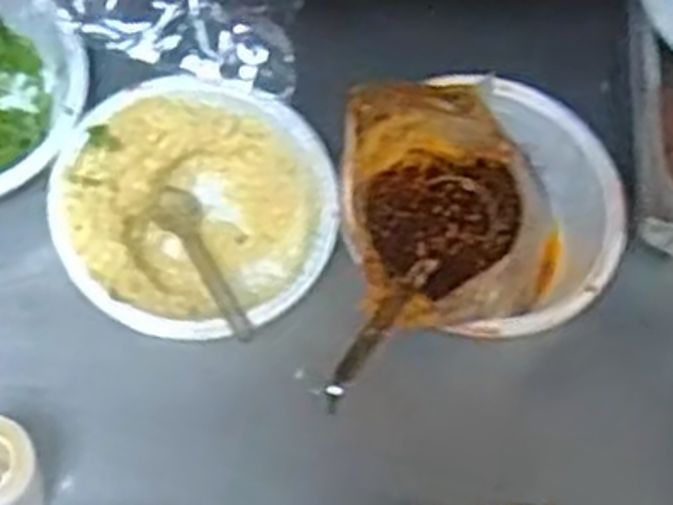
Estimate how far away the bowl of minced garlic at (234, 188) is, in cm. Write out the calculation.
Edge pixels: (46, 207), (339, 207)
True size ≈ 18.3 cm
Size in the image = 339 - 46 = 293 px
Focal length ≈ 1180 px
Distance = focal length * true size / size in the image = 1180 * 18.3 / 293 = 73.7 cm
